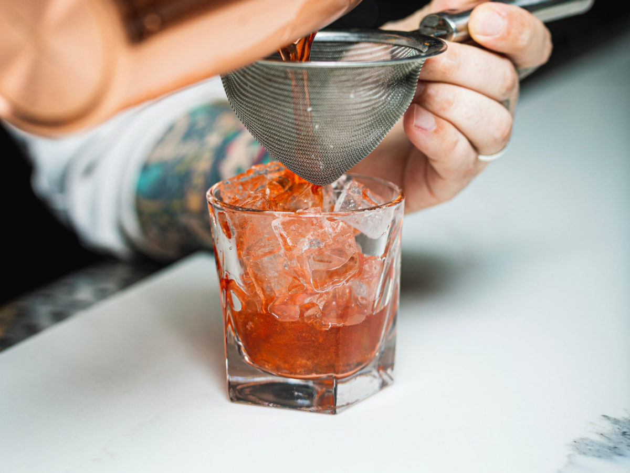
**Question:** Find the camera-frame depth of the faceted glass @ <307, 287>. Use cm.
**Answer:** 34.7

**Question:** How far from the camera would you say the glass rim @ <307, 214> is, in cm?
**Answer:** 33.6

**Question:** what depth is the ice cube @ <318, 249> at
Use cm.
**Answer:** 34.4

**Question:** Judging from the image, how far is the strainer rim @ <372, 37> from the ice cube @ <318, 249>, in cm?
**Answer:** 11.5

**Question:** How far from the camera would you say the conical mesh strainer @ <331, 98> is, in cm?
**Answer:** 34.1

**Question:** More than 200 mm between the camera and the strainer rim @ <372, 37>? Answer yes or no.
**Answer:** Yes

